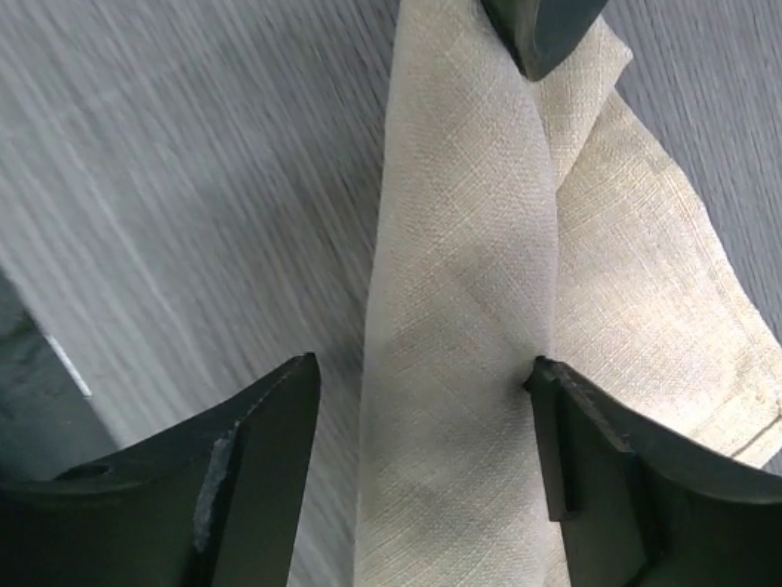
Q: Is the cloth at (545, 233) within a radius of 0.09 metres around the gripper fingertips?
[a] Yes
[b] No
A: a
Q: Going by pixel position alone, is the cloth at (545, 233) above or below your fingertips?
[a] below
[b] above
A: b
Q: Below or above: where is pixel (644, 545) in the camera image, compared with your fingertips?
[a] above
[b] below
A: b
